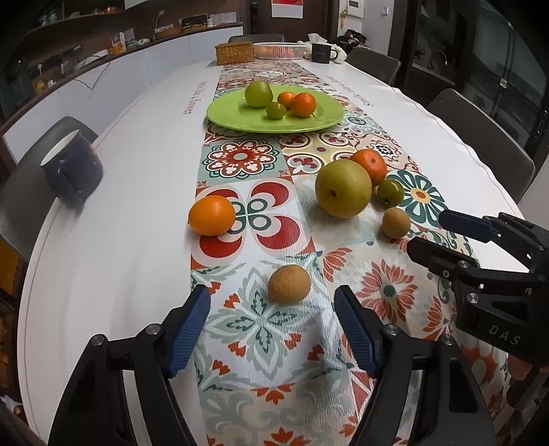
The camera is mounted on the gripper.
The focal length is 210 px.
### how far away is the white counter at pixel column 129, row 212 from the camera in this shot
19.1 cm

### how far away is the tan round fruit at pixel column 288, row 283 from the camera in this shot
12.5 cm

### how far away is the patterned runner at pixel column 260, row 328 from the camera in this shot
13.0 cm

